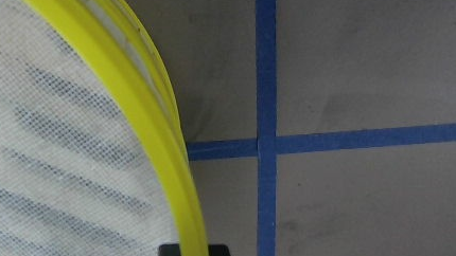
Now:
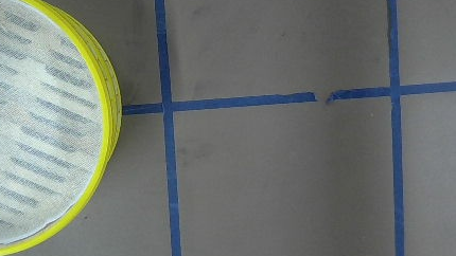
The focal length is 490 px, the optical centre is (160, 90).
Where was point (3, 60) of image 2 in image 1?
out of view
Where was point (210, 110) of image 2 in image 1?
[349, 151]
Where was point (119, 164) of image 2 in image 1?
hidden
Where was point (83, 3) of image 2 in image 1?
out of view
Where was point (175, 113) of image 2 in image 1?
[281, 158]
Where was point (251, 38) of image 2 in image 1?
[447, 10]
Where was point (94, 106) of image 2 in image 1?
[148, 210]
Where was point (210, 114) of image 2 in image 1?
[348, 159]
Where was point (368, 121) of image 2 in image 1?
out of view
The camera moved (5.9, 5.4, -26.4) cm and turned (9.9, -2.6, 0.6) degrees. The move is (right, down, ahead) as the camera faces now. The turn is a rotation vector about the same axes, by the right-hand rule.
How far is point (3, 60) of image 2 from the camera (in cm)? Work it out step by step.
In image 1: out of view, so can't triangulate
Depth by eye ≈ 41.3 cm
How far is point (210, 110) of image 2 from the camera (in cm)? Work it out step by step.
In image 1: (349, 151)
Lens distortion: small
With the camera's turn undone = (349, 151) rotated by (-9.9, 2.6, -0.6) degrees = (384, 240)
Parallax in x = 384 - 210 = 174 px
Pixels from centre = 384 - 160 = 224 px
Depth = (focal length · move right - pixels from centre · move ahead) / parallax = (490 · 5.9 - 224 · (-26.4)) / 174 = (2891 - (-5913.6)) / 174 = 8804.6 / 174 = 50.6 cm
